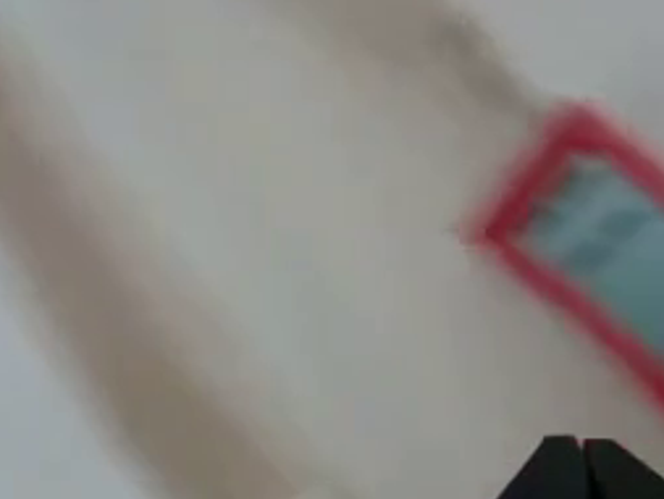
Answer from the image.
Looking at this photo, what's the depth of the surface at [14, 187], in inches? Format: JSON
Answer: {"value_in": 9.6}
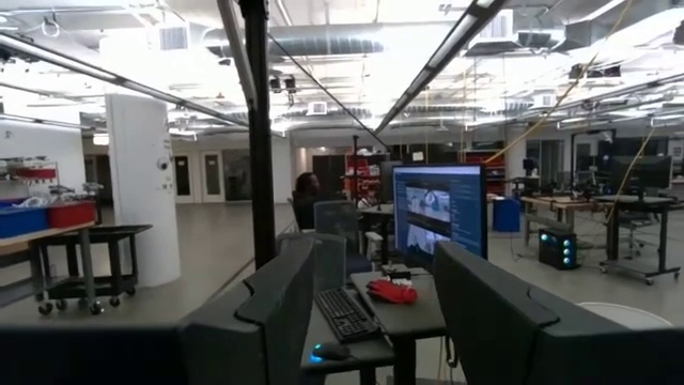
Looking at this photo, what's the depth of the surface at [297, 366], in inches? Format: JSON
Answer: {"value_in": 3.4}
